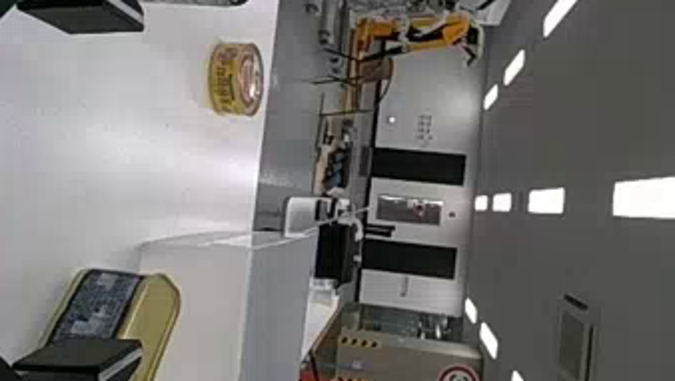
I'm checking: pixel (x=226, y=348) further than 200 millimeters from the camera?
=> Yes
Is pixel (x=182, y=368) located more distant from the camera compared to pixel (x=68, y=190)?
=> Yes
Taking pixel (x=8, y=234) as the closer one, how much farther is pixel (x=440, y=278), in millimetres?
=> 7098 millimeters
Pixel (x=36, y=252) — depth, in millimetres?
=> 251 millimeters
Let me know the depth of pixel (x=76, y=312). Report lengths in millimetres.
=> 266 millimeters
